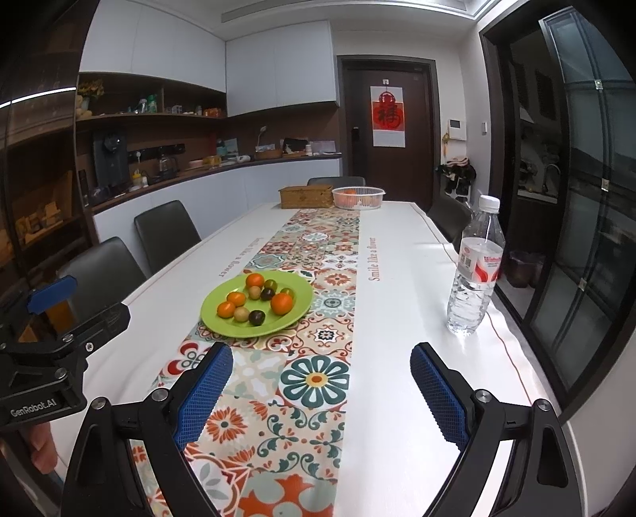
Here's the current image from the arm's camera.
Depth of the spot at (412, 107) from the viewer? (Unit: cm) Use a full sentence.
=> The spot at (412, 107) has a depth from the camera of 194.9 cm.
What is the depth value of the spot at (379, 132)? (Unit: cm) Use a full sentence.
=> In this image, the depth of the spot at (379, 132) is roughly 213.9 cm.
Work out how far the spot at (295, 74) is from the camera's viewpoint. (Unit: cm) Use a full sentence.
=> The distance from the camera to the spot at (295, 74) is 157.1 cm.
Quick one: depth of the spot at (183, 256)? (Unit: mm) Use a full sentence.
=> The spot at (183, 256) has a depth from the camera of 740 mm.
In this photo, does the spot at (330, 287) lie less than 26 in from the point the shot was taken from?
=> yep
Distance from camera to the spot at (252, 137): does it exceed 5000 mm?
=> nope
